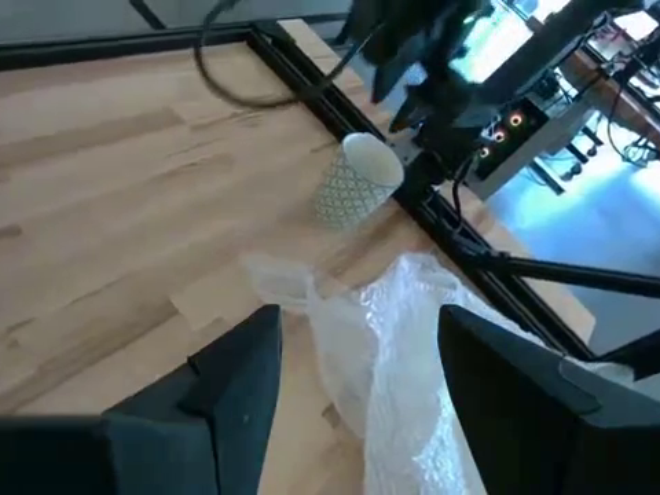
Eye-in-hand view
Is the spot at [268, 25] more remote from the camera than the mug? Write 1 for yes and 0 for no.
1

